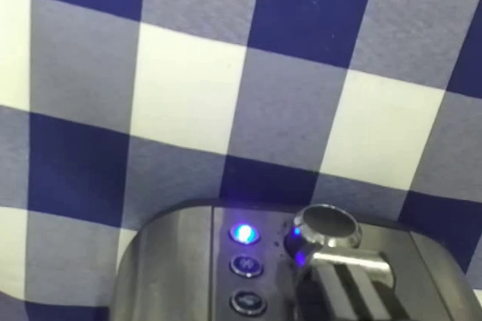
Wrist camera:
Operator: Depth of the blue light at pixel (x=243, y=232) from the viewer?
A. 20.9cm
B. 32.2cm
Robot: A
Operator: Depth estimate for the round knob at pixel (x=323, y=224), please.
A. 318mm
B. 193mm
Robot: B
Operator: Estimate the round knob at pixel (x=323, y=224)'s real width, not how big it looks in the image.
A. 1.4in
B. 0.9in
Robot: B
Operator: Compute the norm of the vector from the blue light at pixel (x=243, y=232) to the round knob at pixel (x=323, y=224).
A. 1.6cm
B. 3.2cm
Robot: B
